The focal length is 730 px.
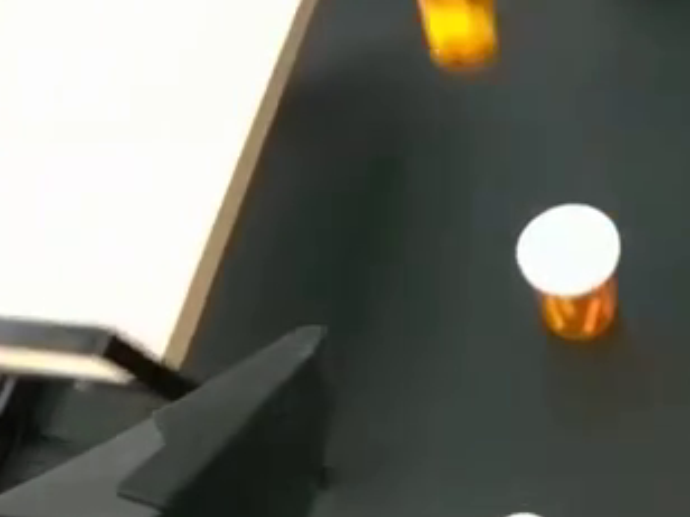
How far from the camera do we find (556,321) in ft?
1.181

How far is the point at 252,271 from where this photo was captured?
0.468 m

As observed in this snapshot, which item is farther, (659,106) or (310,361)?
(659,106)

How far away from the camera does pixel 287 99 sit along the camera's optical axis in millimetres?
533

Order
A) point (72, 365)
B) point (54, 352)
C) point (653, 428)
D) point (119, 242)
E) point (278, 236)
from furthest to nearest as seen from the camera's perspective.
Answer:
1. point (278, 236)
2. point (653, 428)
3. point (119, 242)
4. point (72, 365)
5. point (54, 352)

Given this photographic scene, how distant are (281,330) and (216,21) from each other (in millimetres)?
178

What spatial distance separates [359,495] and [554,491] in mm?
98

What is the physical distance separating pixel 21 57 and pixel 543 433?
1.076ft

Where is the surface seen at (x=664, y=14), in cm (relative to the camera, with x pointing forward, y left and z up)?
(45.2, -21.1, 16.2)

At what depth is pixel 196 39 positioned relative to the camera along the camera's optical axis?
0.356 metres

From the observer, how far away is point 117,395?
1.496ft

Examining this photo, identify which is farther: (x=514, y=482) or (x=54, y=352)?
(x=514, y=482)

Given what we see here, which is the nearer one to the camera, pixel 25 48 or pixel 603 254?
pixel 603 254

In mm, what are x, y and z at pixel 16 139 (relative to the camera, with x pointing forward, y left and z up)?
(362, 152, 56)

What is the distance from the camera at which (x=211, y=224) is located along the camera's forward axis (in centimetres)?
29.4

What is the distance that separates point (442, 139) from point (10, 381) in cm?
30.1

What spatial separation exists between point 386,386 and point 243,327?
0.334 ft

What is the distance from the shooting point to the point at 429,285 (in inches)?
16.44

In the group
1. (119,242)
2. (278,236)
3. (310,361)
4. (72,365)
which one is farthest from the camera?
(278,236)

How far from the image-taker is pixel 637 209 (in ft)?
1.289

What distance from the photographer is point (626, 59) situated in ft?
1.463

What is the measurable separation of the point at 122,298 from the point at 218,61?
0.121 metres

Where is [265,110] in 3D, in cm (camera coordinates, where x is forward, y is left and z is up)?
(32.5, 3.4, 6.5)
